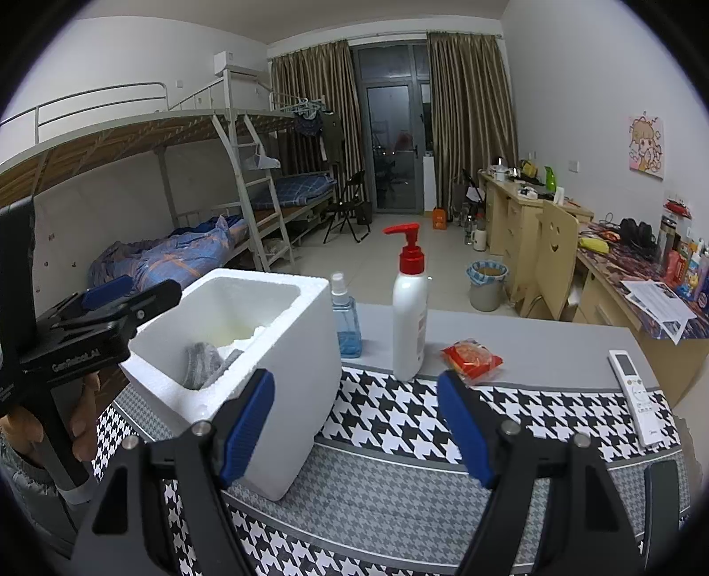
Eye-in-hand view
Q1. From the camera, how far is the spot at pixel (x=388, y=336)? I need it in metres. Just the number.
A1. 0.42

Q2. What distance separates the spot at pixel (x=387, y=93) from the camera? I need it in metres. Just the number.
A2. 2.83

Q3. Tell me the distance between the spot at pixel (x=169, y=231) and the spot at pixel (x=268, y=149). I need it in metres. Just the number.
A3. 1.97

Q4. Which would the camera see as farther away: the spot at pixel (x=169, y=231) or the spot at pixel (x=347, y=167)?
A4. spot at pixel (x=347, y=167)

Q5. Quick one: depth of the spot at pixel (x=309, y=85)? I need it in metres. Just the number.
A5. 2.81

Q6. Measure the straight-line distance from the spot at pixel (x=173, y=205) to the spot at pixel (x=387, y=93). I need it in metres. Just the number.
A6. 2.96

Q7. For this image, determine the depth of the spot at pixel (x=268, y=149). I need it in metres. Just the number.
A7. 3.25

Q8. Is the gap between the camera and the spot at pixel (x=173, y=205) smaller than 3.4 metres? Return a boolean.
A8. True

